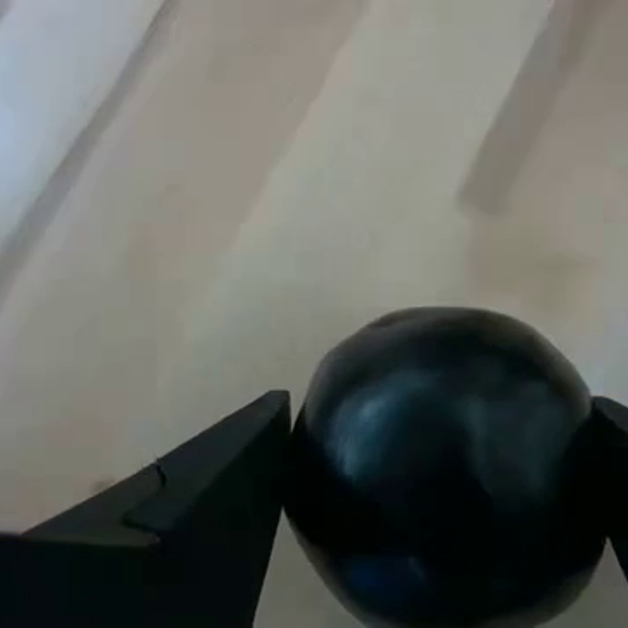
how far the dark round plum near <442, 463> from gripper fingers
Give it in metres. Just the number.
0.029
